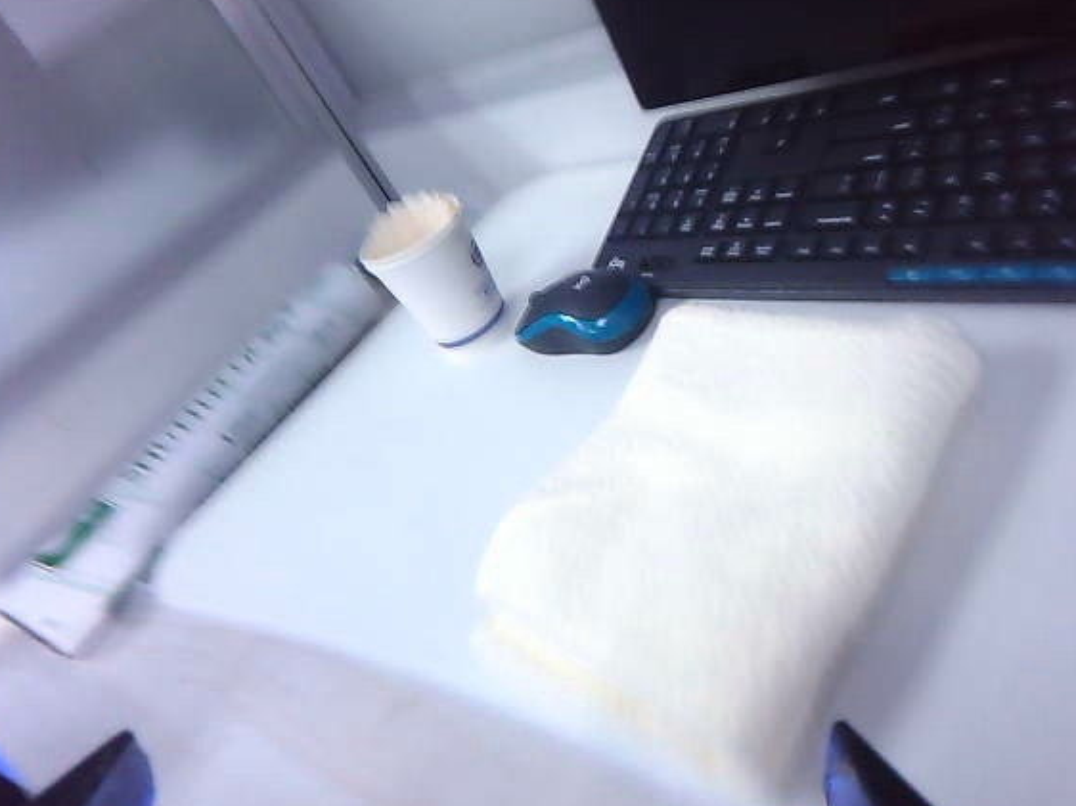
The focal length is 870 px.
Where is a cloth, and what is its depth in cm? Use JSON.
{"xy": [724, 517], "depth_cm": 34.1}
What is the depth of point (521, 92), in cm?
73.3
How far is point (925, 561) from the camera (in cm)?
31.3
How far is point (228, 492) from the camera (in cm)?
64.1
